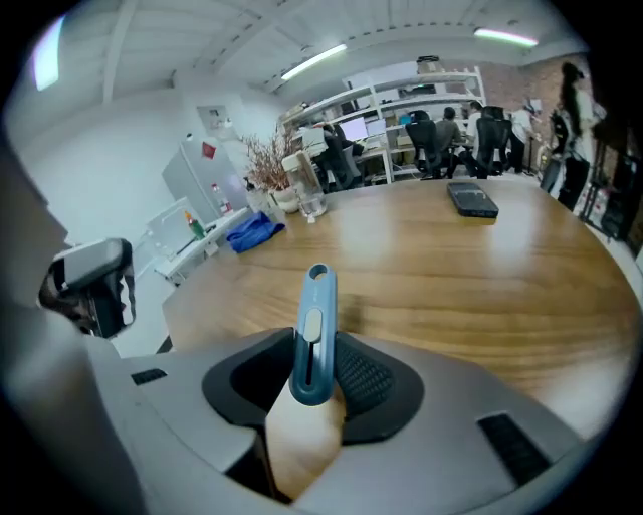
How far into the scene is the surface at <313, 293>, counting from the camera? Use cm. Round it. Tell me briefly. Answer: I'd estimate 12 cm.
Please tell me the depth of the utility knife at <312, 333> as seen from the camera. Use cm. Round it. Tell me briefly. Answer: The depth is 10 cm.
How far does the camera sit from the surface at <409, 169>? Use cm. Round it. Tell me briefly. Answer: Depth: 238 cm.
